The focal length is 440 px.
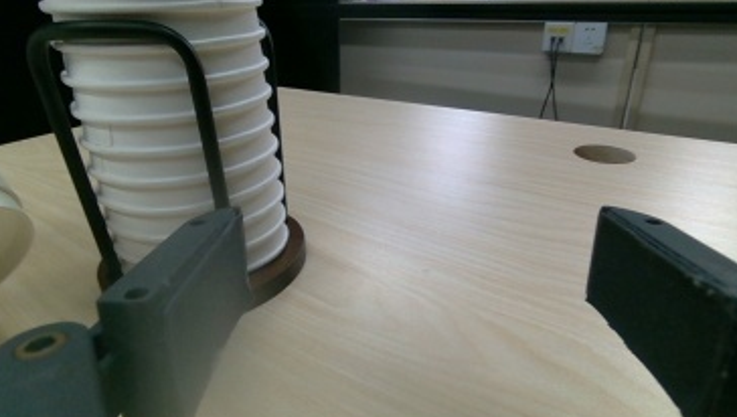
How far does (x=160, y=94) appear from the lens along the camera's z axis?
17.1cm

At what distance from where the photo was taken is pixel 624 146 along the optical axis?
39.7 centimetres

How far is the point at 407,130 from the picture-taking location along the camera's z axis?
1.541 feet

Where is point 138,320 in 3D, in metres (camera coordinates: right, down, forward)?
(-0.032, 0.016, 0.062)

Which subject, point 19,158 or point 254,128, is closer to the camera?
point 254,128

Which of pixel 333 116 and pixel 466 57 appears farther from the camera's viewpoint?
pixel 466 57

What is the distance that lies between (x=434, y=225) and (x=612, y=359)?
0.427 ft

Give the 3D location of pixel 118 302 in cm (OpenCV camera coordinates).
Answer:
(-3.4, 1.3, 6.1)

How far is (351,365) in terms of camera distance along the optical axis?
0.178m

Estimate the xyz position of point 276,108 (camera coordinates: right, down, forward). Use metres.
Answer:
(-0.049, -0.054, 0.237)

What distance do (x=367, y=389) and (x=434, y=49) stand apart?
5.071 feet

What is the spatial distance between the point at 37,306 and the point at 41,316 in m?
0.012

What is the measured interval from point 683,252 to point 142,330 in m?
0.089

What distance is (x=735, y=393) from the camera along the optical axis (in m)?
0.066

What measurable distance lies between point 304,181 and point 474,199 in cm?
13.5

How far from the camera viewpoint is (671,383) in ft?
0.249

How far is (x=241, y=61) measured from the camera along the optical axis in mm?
189

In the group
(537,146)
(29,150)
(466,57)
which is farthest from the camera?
(466,57)

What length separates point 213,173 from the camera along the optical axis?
0.608 ft

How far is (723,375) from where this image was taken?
6.5cm

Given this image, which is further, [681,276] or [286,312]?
[286,312]

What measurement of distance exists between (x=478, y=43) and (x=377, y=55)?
41.3 centimetres

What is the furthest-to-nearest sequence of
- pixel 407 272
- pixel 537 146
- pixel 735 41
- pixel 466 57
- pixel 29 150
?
pixel 466 57, pixel 735 41, pixel 29 150, pixel 537 146, pixel 407 272
